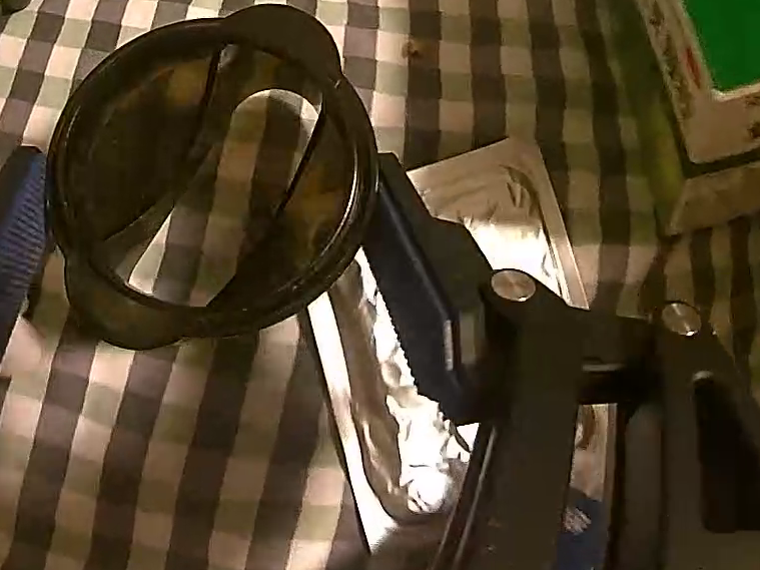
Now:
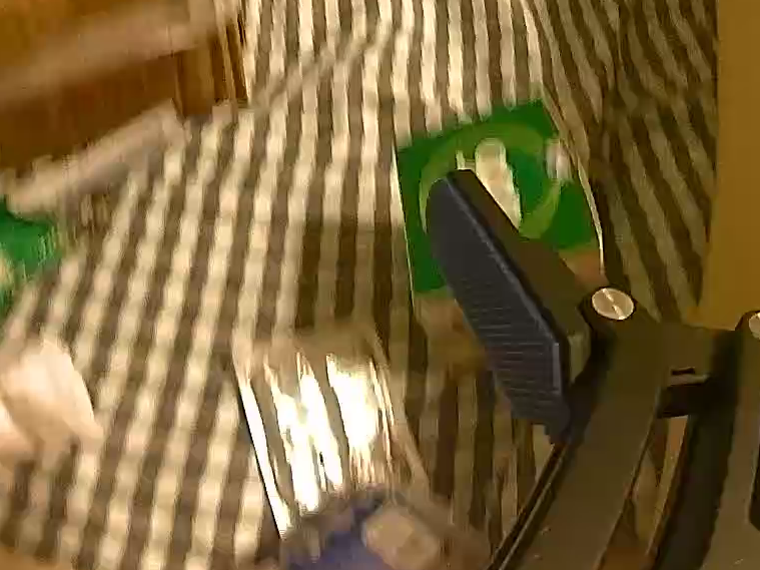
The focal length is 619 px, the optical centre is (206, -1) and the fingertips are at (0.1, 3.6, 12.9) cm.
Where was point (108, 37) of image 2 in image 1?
out of view
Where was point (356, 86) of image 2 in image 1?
out of view
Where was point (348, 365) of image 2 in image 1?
[505, 223]
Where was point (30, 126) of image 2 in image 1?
out of view
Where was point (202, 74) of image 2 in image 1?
out of view
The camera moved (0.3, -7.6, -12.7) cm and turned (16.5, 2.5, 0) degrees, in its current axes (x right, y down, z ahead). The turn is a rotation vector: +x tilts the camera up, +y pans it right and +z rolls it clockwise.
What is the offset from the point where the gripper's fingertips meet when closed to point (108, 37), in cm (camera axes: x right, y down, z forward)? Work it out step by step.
Match in image 1: out of view, so can't triangulate
Depth ~ 28.2 cm
Right of the camera = (x - centre x) * depth / focal length = (108 - 206) * 28.2 / 619 = -4.5 cm
Down from the camera = (y - centre y) * depth / focal length = (37 - (-1)) * 28.2 / 619 = 1.7 cm
Offset = (right, down, depth) - fingertips = (-4.5, 1.7, 28.2) - (0.1, 3.6, 12.9) = (-4.6, -1.9, 15.3) cm
Between the fingers? no
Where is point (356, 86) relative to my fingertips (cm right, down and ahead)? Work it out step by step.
Match in image 1: out of view, so can't triangulate
Depth ~ 36.2 cm
Right of the camera ~ 9.1 cm
Down from the camera ~ 5.2 cm
Offset = (right, down, depth) - fingertips = (9.1, 5.2, 36.2) - (0.1, 3.6, 12.9) = (9.0, 1.6, 23.3) cm
Between the fingers? no
